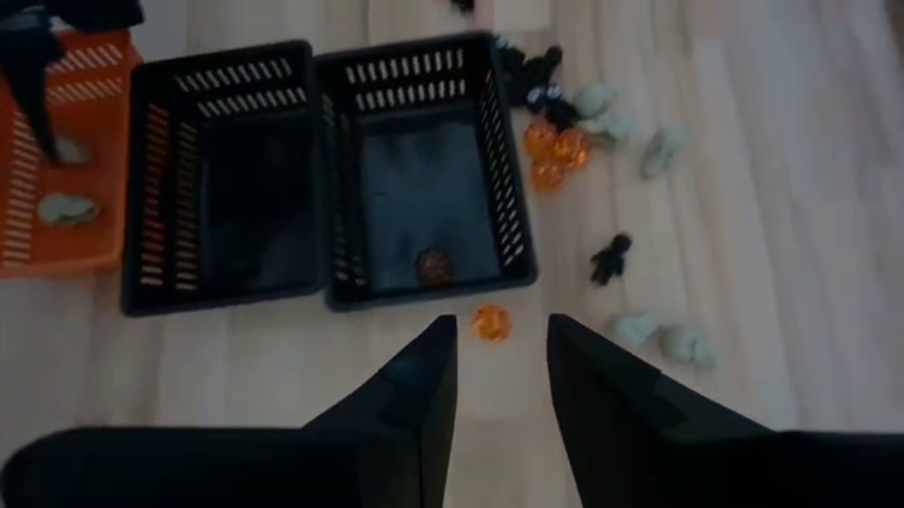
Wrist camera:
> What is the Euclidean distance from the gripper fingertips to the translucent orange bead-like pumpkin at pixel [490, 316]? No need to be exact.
7 inches
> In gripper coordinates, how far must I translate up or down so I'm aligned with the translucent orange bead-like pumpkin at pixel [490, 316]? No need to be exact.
down: 3 inches
